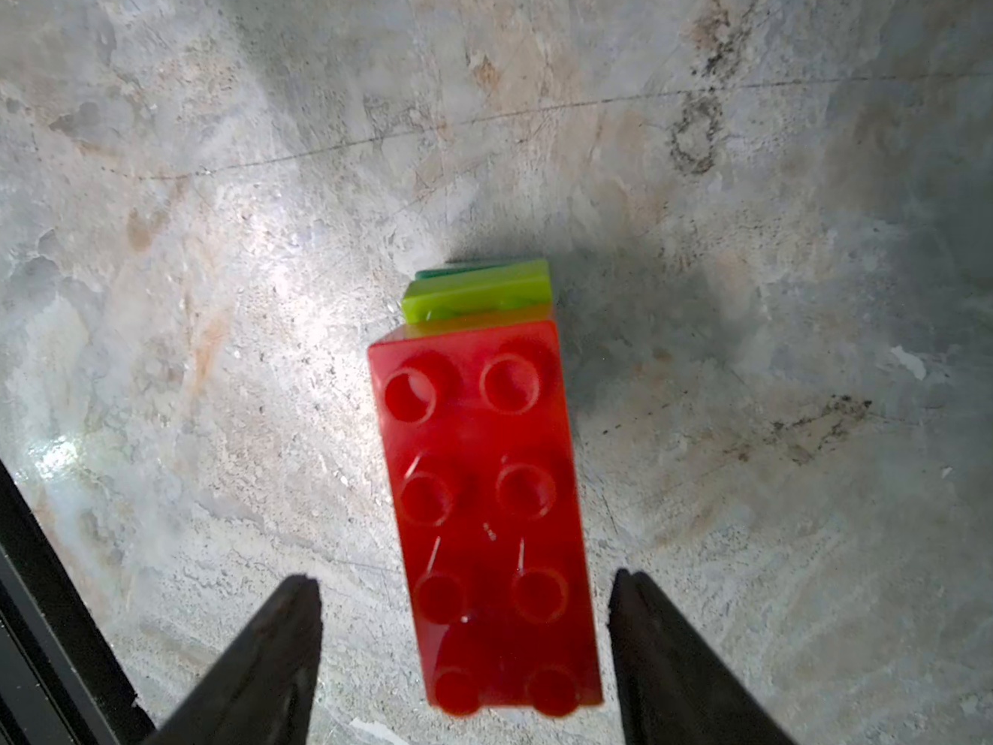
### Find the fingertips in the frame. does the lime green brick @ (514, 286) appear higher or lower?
Higher

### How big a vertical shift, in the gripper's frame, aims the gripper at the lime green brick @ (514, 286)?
Up 4.2 cm

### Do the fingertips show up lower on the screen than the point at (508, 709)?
No

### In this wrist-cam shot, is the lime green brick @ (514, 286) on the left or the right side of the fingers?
Right

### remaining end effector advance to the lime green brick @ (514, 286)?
4.2 cm

